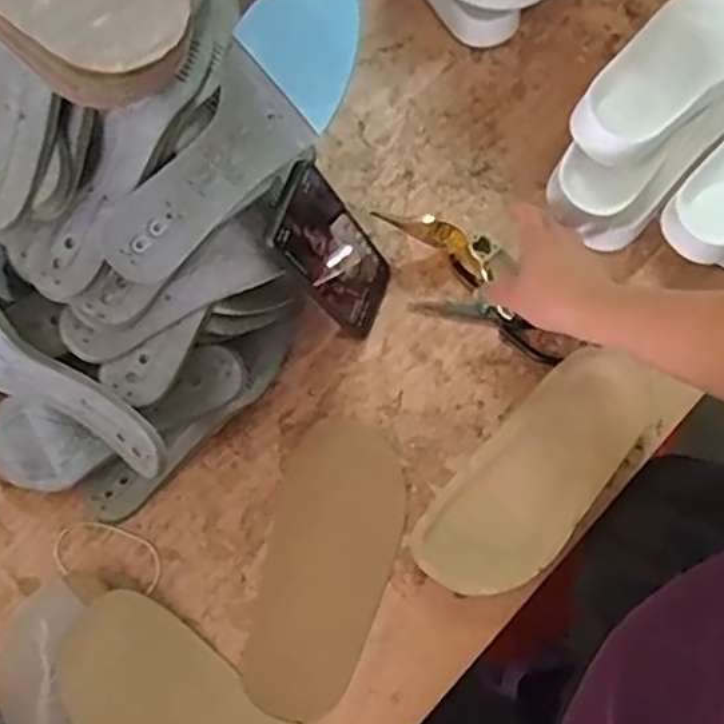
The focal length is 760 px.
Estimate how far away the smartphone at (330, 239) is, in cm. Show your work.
Edges: (282, 191), (376, 319)
Actual span across the line of sight ≈ 13.2 cm
Span in the image = √((376 - 282)² + (319 - 191)²) = 159 px
Distance from the camera = focal length × actual span / span in the image = 760 × 13.2 / 159 = 63.1 cm
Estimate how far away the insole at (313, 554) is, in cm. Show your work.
Edges: (362, 423), (292, 722)
Actual span across the line of sight ≈ 26.0 cm
Span in the image = √((362 - 292)² + (722 - 423)²) = 307 px
Distance from the camera = focal length × actual span / span in the image = 760 × 26.0 / 307 = 64.4 cm
